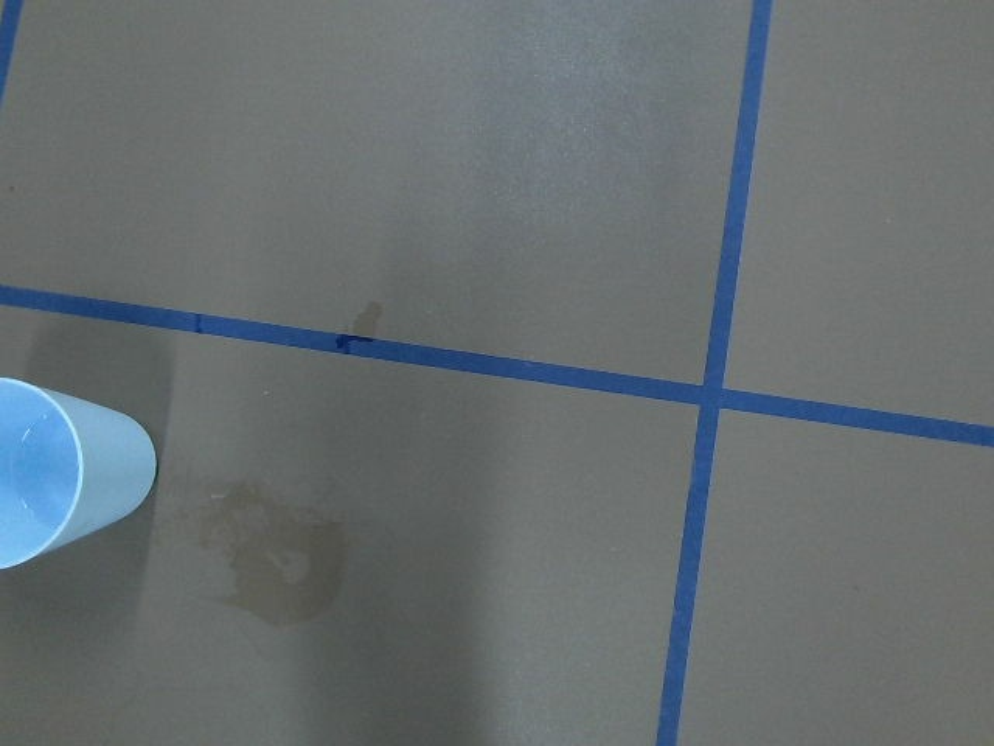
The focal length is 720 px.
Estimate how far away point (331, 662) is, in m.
0.359
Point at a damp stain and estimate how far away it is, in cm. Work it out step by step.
Pixel: (284, 552)
Edge pixels: (201, 528), (339, 588)
Span in the image = √((339 − 201)² + (588 − 528)²) = 150 px
True span ≈ 7.7 cm
Depth = focal length × true span / span in the image = 720 × 7.7 / 150 = 37.0 cm
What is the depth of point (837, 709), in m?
0.352
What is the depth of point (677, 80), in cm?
37.3
